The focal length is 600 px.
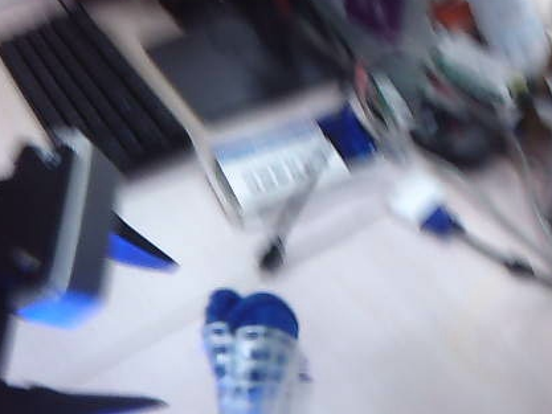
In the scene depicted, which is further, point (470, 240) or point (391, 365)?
point (470, 240)

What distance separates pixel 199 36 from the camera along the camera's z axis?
0.916 meters

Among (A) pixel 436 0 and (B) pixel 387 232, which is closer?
(B) pixel 387 232

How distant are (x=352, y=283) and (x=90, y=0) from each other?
67.5 cm

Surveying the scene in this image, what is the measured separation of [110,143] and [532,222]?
49.1 cm

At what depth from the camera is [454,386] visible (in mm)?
520

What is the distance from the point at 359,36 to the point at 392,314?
1.303 ft

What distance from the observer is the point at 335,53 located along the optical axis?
33.64 inches

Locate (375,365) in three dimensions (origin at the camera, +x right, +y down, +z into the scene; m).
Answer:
(0.090, 0.145, 0.539)

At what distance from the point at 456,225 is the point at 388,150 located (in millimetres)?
134

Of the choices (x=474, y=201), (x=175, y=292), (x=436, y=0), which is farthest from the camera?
(x=436, y=0)

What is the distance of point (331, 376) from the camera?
53.5cm

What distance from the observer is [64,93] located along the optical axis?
801 millimetres

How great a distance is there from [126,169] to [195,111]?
13.8cm

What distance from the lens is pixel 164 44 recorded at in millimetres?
908

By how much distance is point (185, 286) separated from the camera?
2.020 ft

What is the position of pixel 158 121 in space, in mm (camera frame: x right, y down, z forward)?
(-140, -102, 737)

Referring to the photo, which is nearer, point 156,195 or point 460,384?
point 460,384

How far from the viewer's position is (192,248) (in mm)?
650

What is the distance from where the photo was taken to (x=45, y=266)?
22.7 centimetres

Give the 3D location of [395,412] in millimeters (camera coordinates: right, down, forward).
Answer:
(103, 177, 508)

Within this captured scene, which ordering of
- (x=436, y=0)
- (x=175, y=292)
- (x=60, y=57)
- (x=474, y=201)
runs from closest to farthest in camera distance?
1. (x=175, y=292)
2. (x=474, y=201)
3. (x=436, y=0)
4. (x=60, y=57)

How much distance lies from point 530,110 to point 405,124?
0.144m
